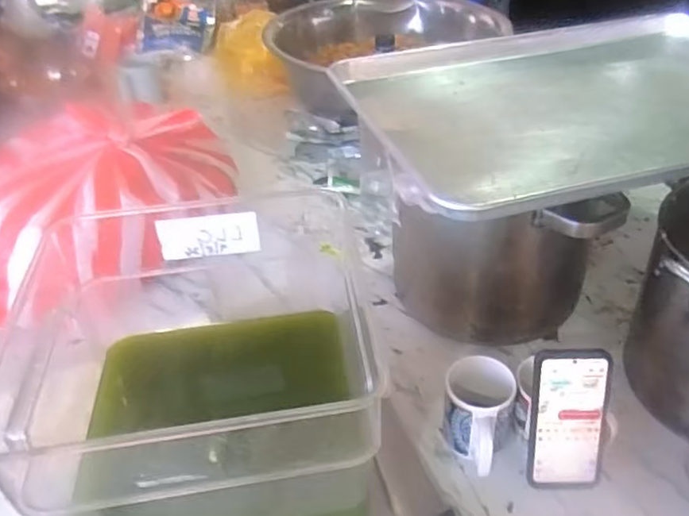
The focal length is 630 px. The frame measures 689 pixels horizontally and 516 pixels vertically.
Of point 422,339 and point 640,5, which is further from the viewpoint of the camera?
point 640,5

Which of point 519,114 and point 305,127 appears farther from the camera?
point 305,127

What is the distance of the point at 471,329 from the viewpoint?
0.883m

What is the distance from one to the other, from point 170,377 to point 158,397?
0.026 m

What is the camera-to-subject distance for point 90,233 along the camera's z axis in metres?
0.918

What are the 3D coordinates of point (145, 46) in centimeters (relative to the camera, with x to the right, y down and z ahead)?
(-53.2, -56.9, 173.4)

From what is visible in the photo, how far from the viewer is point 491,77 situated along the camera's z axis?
0.883 meters

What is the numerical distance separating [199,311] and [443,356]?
1.210 ft

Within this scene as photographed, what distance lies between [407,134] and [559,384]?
0.321 meters

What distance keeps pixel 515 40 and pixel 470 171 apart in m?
0.409

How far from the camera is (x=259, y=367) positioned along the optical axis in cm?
73.0

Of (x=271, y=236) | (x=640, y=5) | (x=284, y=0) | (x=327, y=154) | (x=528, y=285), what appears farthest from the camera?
(x=640, y=5)

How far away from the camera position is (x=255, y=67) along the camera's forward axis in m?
1.596

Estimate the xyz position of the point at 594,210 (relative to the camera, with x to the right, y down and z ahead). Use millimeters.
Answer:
(315, -59, 778)

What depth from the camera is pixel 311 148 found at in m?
1.343

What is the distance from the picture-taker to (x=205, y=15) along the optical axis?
176.1 cm

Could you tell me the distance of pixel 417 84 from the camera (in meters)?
0.857

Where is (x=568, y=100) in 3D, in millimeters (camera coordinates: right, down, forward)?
(302, -213, 836)

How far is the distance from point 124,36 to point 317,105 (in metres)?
0.667

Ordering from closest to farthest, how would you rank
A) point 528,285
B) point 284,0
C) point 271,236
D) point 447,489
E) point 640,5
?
point 447,489 → point 528,285 → point 271,236 → point 284,0 → point 640,5

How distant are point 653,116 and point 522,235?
238 millimetres

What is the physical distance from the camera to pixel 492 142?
730mm

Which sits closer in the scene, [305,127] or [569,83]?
[569,83]
